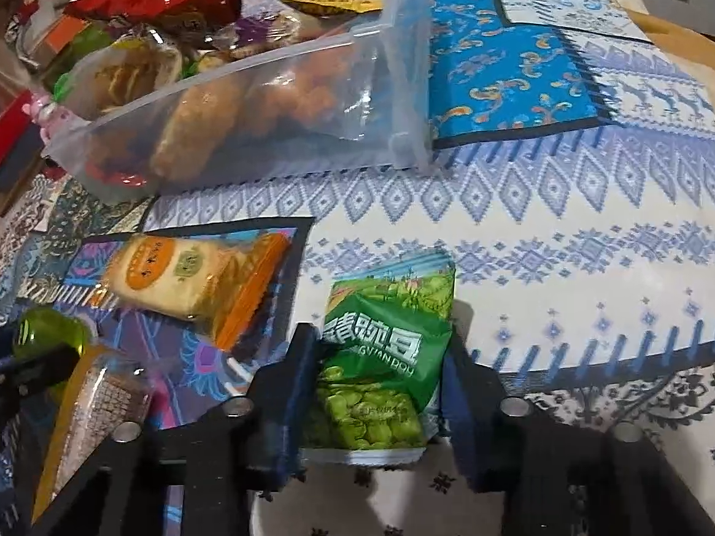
Edge to edge, the green pea packet located at (388, 314) spans 3 cm.
The orange-wrapped biscuit pack located at (207, 281) appears at a camera distance of 14 cm.
Relative to the camera, the green pea packet located at (388, 314) sits at a depth of 11 cm.
